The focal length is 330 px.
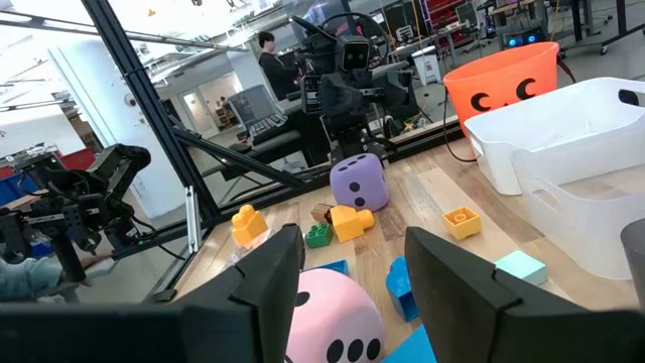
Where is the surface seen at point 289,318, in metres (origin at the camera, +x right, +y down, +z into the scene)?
(-0.009, 0.037, 0.089)

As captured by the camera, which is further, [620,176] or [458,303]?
[620,176]

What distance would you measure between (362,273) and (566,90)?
40.4 cm

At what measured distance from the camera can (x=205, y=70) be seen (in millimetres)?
4487

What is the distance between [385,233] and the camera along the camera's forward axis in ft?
1.528

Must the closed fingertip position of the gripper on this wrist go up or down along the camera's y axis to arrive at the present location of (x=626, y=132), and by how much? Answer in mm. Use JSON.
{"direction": "up", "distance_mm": 76}

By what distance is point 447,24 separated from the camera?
13.140 feet

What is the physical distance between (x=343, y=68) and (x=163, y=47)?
4.612m

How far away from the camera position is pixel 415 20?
3880 mm

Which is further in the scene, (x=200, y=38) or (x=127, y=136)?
(x=200, y=38)

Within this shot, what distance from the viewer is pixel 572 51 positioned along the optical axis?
3.679 meters

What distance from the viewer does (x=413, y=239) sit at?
0.097 meters

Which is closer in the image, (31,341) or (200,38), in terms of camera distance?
(31,341)

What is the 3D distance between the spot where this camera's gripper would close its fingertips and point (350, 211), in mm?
393

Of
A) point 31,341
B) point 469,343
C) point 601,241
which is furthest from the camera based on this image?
point 601,241

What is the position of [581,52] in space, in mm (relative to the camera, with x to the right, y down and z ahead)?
(2847, -1429, 3584)

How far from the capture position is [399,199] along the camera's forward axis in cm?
54.7

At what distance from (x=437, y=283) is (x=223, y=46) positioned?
4.965 metres

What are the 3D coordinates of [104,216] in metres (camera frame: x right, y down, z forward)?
(-0.457, 0.070, 0.683)

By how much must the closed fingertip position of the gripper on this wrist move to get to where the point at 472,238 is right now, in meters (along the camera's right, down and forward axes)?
(0.166, 0.047, 0.277)

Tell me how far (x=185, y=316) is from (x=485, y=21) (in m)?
4.737

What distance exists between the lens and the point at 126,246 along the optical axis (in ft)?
2.383

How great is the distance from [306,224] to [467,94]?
0.353m

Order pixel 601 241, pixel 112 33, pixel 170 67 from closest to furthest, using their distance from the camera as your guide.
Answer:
1. pixel 601 241
2. pixel 112 33
3. pixel 170 67

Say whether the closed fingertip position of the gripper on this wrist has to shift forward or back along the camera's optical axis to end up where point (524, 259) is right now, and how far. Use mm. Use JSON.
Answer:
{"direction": "forward", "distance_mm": 194}

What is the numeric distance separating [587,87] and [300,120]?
0.793 metres

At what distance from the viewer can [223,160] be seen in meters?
0.728
